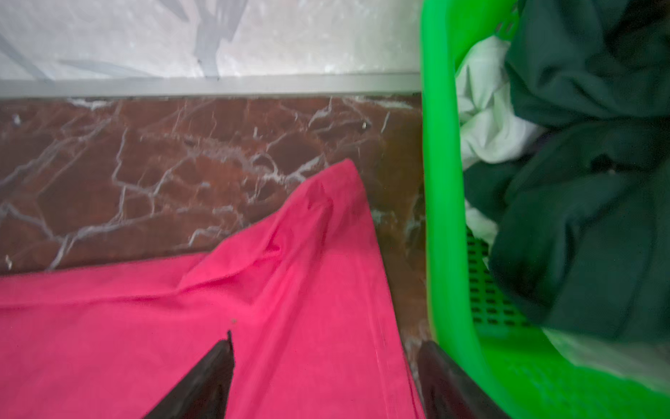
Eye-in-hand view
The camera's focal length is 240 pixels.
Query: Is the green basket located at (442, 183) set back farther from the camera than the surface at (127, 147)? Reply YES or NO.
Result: NO
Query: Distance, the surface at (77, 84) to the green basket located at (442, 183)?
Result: I'd say 0.401 m.
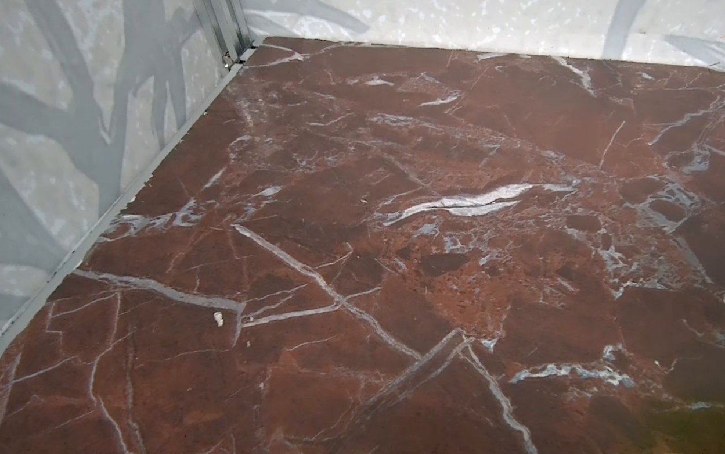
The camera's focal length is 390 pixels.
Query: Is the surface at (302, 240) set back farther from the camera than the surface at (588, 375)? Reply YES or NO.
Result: YES
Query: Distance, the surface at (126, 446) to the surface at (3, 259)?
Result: I'd say 0.185 m.
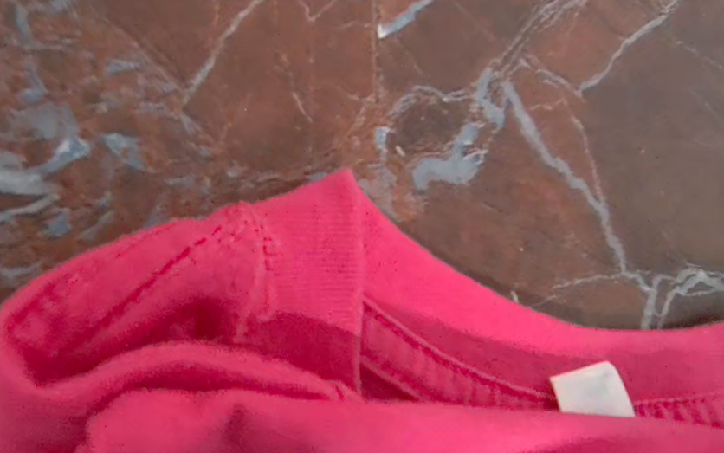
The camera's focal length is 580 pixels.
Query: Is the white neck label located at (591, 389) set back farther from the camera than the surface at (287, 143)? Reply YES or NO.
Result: YES
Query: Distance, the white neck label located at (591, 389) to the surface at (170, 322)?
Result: I'd say 0.105 m.
